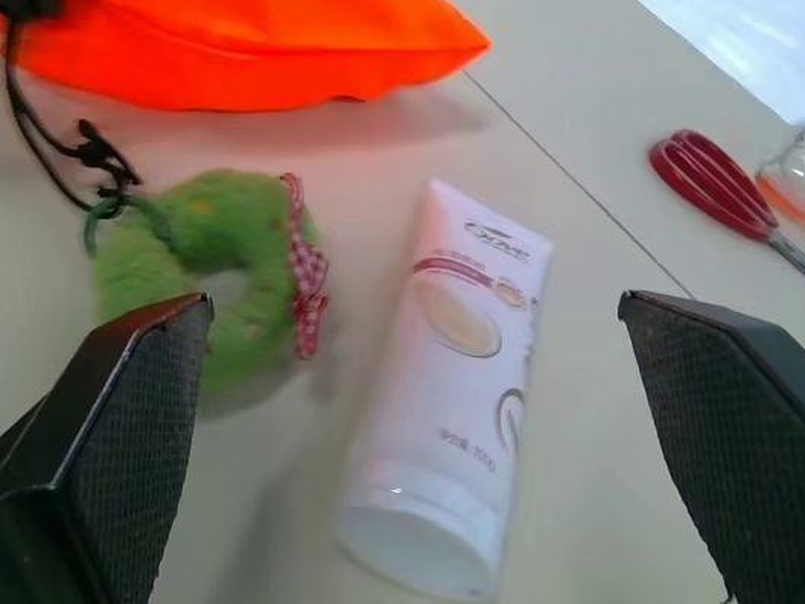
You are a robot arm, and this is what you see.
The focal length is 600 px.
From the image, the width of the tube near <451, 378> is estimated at 4cm.
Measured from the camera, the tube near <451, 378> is 17cm away.
